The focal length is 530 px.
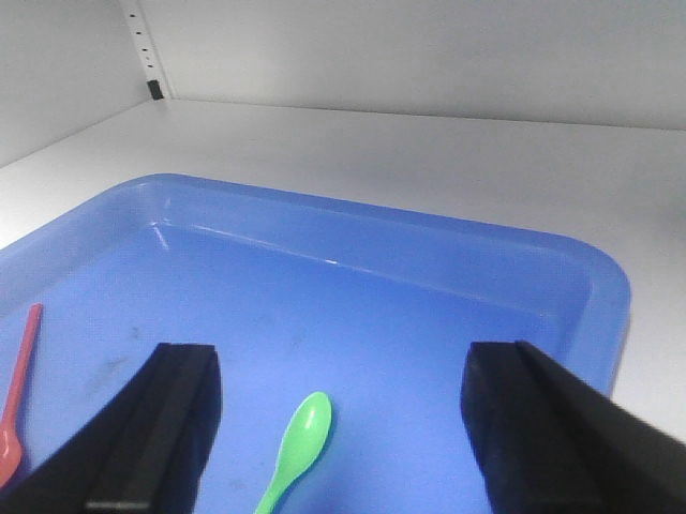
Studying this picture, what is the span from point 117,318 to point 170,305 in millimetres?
29

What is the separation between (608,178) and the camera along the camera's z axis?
33.5 cm

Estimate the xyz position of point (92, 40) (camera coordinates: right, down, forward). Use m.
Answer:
(-0.281, -0.226, 0.602)

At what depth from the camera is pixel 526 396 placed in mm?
90

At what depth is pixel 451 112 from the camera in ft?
1.518

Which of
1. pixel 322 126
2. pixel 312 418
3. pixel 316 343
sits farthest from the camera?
pixel 322 126

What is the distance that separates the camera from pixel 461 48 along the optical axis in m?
0.429

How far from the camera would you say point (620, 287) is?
0.682ft

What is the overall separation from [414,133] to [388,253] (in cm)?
19.8

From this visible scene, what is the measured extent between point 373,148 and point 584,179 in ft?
0.539

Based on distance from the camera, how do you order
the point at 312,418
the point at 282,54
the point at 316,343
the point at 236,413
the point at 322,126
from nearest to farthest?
1. the point at 312,418
2. the point at 236,413
3. the point at 316,343
4. the point at 322,126
5. the point at 282,54

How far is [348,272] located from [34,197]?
333 mm

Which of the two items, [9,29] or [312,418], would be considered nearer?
[312,418]

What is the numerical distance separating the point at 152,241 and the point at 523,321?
0.240m

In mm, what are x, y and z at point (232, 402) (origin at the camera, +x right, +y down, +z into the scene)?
(-47, 70, 228)

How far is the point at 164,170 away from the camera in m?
0.471

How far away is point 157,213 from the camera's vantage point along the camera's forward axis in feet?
1.215

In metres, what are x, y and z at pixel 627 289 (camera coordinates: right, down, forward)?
(0.110, 0.019, 0.206)

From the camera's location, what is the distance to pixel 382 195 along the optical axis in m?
0.362

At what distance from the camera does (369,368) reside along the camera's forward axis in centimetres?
23.0

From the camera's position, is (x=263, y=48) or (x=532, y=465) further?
(x=263, y=48)

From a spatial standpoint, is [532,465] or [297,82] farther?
[297,82]

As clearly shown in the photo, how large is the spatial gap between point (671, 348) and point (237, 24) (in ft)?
1.591
